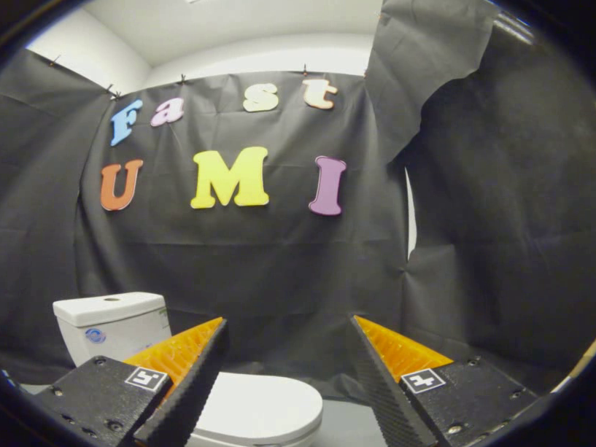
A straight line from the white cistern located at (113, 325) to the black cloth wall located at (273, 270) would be 79.2cm long.
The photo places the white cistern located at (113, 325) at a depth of 38.6cm.
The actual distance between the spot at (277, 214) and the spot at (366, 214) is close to 41.8cm.
